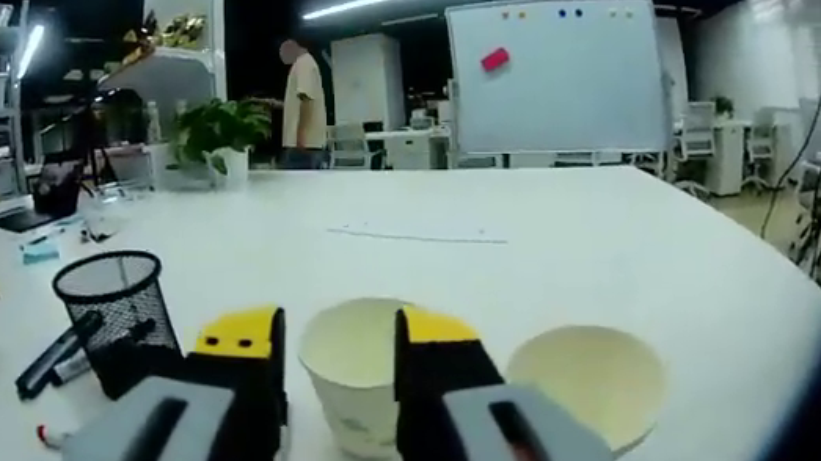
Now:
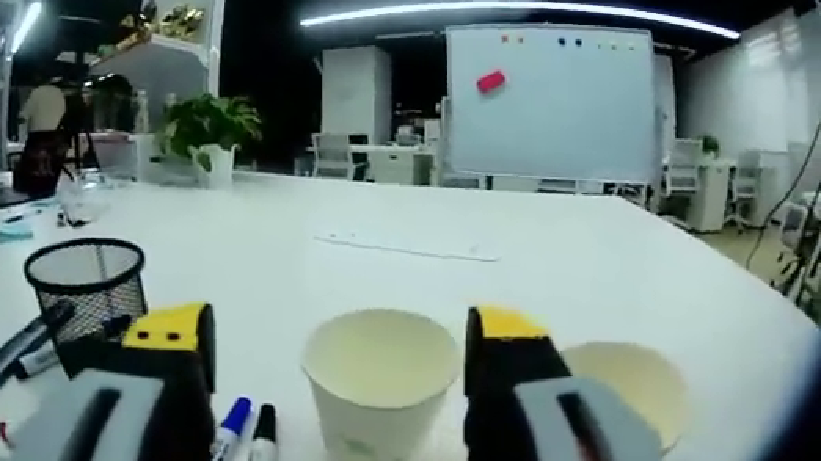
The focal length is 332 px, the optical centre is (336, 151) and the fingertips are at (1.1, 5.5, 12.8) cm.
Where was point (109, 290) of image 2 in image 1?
[132, 297]
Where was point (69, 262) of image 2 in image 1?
[94, 275]
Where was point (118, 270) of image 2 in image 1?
[138, 278]
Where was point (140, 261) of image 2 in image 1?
[157, 268]
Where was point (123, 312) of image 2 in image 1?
[147, 316]
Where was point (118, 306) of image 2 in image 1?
[142, 311]
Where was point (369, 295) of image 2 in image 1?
[379, 282]
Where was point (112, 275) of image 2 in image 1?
[133, 283]
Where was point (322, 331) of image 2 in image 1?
[314, 323]
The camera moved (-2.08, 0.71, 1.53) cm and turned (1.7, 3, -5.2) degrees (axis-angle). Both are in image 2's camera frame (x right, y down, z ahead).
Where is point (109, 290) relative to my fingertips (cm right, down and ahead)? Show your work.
Match in image 1: (132, 297)
Lens distortion: too large to triangulate
Depth ~ 13.6 cm
Right of the camera ~ -12.3 cm
Down from the camera ~ 7.5 cm
Offset = (right, down, depth) - fingertips = (-12.3, 7.5, 13.6) - (1.1, 5.5, 12.8) = (-13.4, 2.0, 0.8) cm
Between the fingers? no
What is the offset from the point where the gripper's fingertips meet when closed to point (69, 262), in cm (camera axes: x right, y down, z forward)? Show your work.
Match in image 1: (94, 275)
Lens distortion: too large to triangulate
Depth ~ 17.3 cm
Right of the camera ~ -19.5 cm
Down from the camera ~ 8.1 cm
Offset = (right, down, depth) - fingertips = (-19.5, 8.1, 17.3) - (1.1, 5.5, 12.8) = (-20.6, 2.6, 4.5) cm
Between the fingers? no
